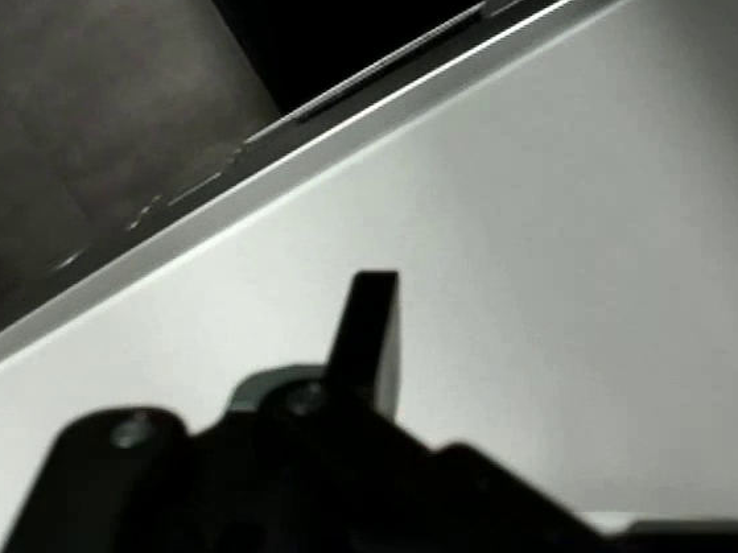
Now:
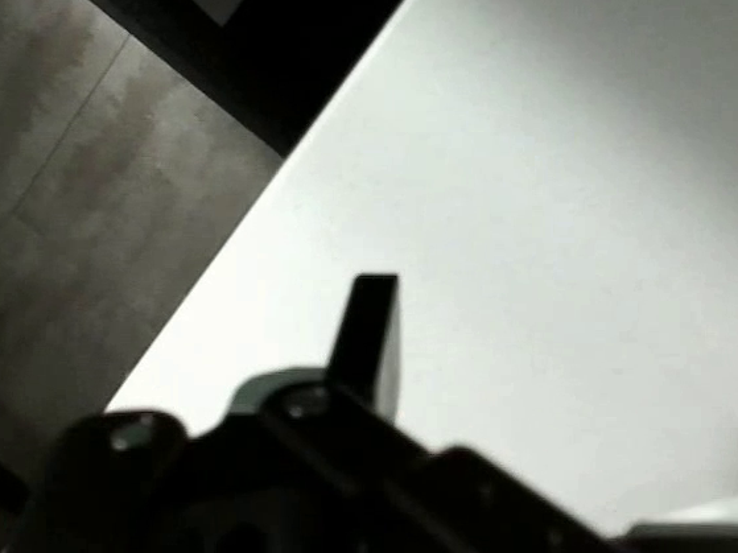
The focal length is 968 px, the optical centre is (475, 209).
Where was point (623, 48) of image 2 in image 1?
[722, 142]
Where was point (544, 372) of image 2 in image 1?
[552, 367]
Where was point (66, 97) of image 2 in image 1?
out of view
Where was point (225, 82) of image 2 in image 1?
out of view
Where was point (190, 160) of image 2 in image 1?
out of view
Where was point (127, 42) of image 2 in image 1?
out of view
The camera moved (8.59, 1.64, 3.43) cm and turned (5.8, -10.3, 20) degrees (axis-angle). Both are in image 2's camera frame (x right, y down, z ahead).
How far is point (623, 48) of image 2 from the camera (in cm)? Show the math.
Match in image 1: (722, 142)
Lens distortion: small
Corrected for the turn = (722, 142) rotated by (-5.8, 10.3, -20) degrees = (889, 121)
Parallax in x = 889 - 623 = 266 px
Pixels from centre = 889 - 475 = 414 px
Depth = (focal length * move right - pixels from centre * move ahead) / parallax = (968 * 8.59 - 414 * 3.43) / 266 = (8315.12 - 1420.02) / 266 = 6895.1 / 266 = 25.9 cm
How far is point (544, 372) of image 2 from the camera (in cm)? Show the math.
Match in image 1: (552, 367)
Lens distortion: small
Corrected for the turn = (552, 367) rotated by (-5.8, 10.3, -20) degrees = (802, 406)
Parallax in x = 802 - 544 = 258 px
Pixels from centre = 802 - 475 = 327 px
Depth = (focal length * move right - pixels from centre * move ahead) / parallax = (968 * 8.59 - 327 * 3.43) / 258 = (8315.12 - 1121.61) / 258 = 7193.51 / 258 = 27.9 cm
